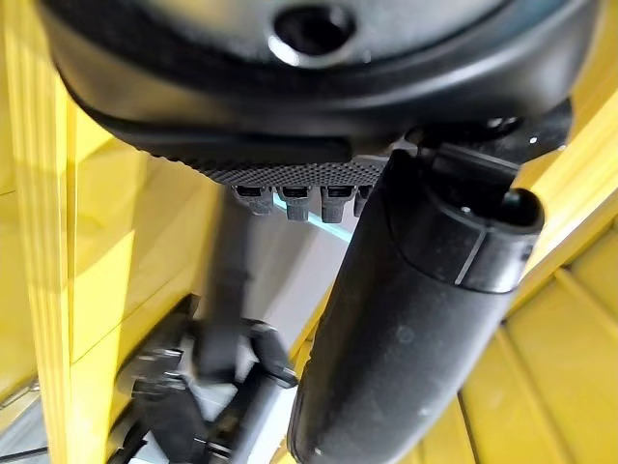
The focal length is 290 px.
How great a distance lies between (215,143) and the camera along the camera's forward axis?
0.224ft

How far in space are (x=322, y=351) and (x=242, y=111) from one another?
6.9cm

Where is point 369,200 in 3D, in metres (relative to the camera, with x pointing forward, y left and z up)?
(0.070, -0.011, 0.010)

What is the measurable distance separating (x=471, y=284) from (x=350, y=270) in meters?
0.028

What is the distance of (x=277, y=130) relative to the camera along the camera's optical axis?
0.060 m

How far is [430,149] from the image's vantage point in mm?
62

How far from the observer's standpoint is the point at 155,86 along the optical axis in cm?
5.2

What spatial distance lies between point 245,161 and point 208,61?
0.093 feet

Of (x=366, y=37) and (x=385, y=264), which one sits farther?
(x=385, y=264)

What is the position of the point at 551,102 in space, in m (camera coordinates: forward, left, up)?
(0.053, -0.042, 0.026)

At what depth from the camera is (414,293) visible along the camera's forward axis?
0.066 m

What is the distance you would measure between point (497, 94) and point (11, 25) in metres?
0.216

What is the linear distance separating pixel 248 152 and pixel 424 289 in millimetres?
51

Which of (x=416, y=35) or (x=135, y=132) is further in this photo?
(x=135, y=132)

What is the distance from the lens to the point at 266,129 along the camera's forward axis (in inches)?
2.38

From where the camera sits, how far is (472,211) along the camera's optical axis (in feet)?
0.195

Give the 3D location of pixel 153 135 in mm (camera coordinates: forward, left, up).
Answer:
(66, 38, 24)

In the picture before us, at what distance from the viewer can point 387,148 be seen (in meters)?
0.066

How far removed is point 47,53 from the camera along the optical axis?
14.2cm

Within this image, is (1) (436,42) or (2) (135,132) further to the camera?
(2) (135,132)
